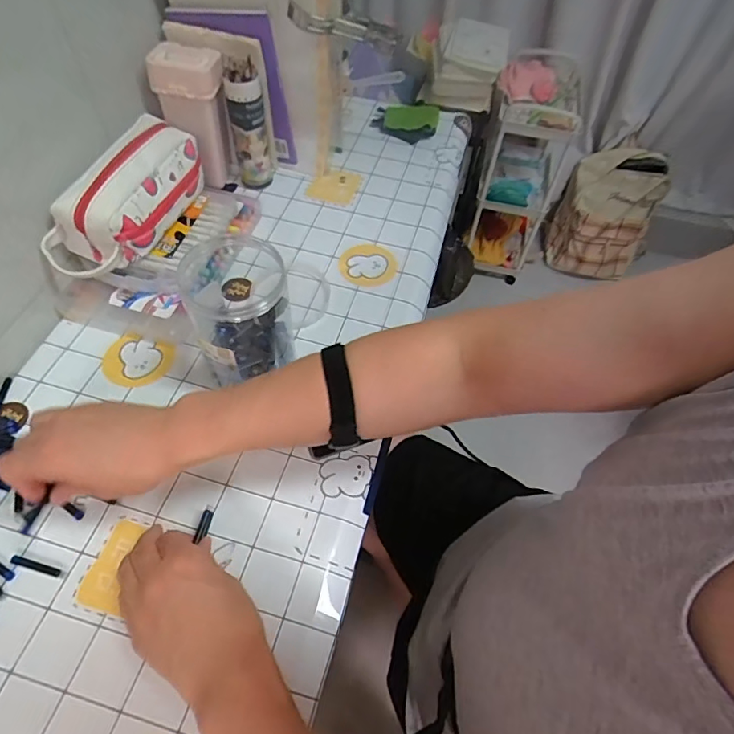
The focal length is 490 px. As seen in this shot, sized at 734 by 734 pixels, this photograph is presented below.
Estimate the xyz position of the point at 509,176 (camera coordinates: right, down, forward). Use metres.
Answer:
(0.454, -0.608, 1.572)

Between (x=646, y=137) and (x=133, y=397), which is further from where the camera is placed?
(x=646, y=137)

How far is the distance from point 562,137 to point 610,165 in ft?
1.226

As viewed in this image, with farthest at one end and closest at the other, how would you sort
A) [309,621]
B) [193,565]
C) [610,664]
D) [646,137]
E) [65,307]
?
[646,137]
[65,307]
[309,621]
[193,565]
[610,664]

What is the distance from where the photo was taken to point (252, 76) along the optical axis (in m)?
0.646

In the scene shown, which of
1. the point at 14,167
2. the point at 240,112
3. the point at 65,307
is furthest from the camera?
the point at 240,112

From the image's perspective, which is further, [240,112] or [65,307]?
[240,112]

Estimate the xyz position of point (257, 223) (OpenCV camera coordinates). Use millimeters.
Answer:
(-159, -208, 715)

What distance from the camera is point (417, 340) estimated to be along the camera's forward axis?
0.390 meters

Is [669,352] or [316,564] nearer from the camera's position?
[669,352]

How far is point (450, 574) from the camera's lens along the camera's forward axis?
0.530 metres

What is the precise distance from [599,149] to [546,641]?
1847 millimetres

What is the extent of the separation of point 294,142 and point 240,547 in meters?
0.610

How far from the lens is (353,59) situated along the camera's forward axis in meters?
0.921

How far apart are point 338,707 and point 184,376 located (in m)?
0.789

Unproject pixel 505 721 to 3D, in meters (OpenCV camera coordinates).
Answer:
(0.092, 0.235, 0.327)

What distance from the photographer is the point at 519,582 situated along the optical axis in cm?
38.0

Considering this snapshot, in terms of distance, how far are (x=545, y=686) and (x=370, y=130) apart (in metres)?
0.869

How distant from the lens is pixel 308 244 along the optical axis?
2.320ft

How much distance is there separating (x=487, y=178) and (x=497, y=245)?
31.0 cm

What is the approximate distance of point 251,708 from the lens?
313 millimetres

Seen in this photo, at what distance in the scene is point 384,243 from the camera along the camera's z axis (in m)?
0.720

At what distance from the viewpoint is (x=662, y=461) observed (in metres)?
0.275
